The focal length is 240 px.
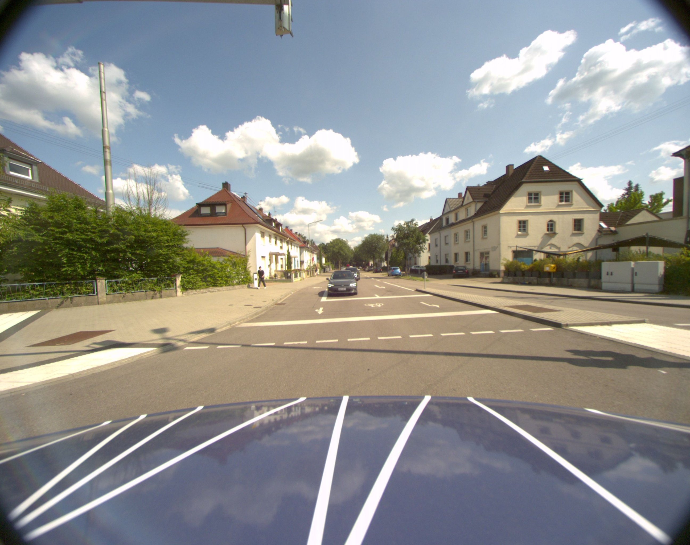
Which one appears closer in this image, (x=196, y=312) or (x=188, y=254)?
(x=196, y=312)

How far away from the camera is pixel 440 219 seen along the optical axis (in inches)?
1824

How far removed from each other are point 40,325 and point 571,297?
20958 mm

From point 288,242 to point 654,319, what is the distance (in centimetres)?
3915

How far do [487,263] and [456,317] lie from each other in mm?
25020

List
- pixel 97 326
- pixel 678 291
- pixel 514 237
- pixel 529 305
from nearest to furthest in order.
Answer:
pixel 97 326 < pixel 529 305 < pixel 678 291 < pixel 514 237

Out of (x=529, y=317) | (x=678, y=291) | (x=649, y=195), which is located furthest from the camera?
(x=649, y=195)

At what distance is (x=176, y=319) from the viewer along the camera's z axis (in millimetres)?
8608

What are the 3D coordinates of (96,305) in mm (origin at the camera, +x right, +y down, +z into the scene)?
(-11376, 1393, 11033)

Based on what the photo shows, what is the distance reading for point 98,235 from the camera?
10.7 meters

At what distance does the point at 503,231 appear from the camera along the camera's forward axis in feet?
84.4

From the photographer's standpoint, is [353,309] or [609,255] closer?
[353,309]

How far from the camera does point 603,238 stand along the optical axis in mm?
25809

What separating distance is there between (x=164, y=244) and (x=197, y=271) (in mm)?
2463

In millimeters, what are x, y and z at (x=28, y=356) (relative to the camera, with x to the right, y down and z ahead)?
(-6814, 1736, 5200)

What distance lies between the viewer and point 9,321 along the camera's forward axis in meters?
8.48

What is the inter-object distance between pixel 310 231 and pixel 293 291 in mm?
21897

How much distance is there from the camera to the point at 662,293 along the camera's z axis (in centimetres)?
1118

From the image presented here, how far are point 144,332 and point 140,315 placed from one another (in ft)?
10.8

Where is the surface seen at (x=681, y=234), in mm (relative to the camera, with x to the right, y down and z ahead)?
(28793, -3486, 20821)

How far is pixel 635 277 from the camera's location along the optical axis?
11860 millimetres

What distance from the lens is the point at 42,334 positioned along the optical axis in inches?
272

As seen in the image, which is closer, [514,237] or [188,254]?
[188,254]
